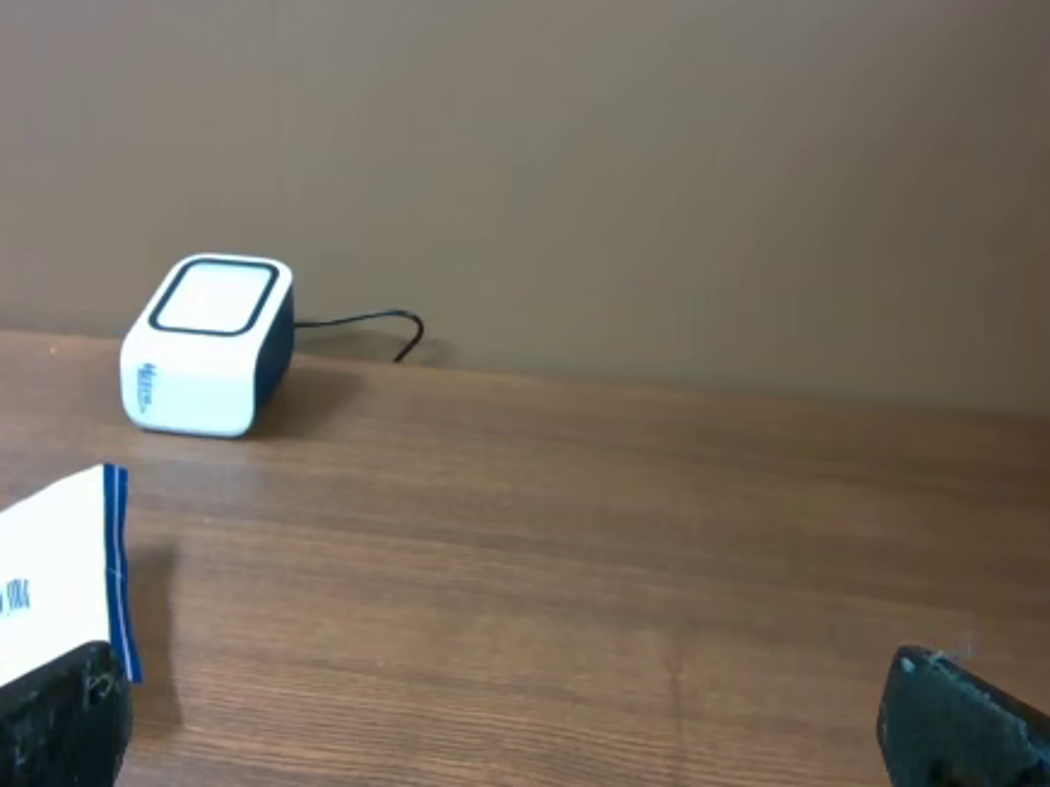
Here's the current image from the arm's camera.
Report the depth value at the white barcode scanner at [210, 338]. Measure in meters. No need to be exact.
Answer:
~0.50 meters
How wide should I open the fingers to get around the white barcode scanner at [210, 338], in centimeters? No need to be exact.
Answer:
~11 centimeters
